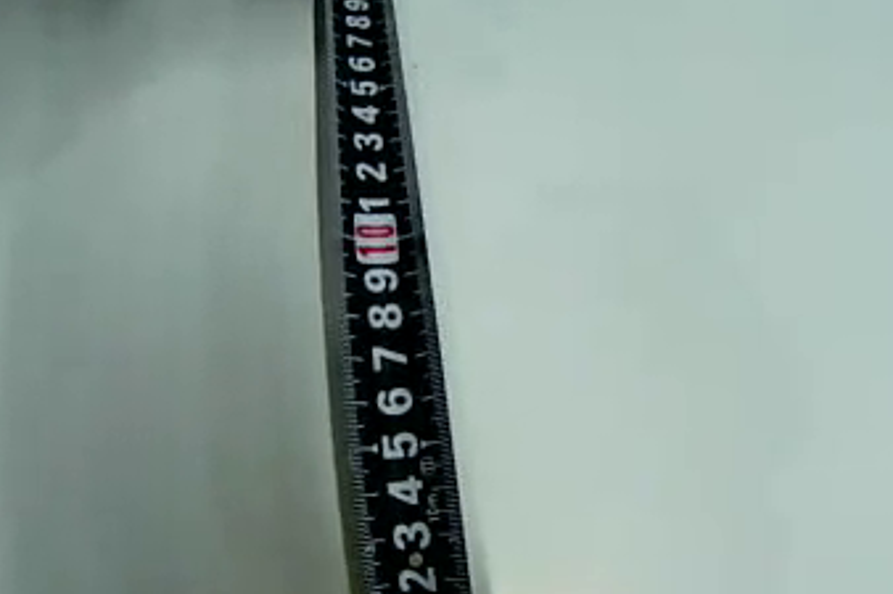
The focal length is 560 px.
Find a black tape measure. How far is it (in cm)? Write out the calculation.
Pixel: (389, 376)
Edges: (332, 321), (432, 308)
Size in the image = sqrt((432 - 332)**2 + (321 - 308)**2) = 101 px
Actual size ~ 2.2 cm
Depth = focal length * actual size / size in the image = 560 * 2.2 / 101 = 12.2 cm
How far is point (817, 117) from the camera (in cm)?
17.1
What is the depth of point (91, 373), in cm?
13.7
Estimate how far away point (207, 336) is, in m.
0.14
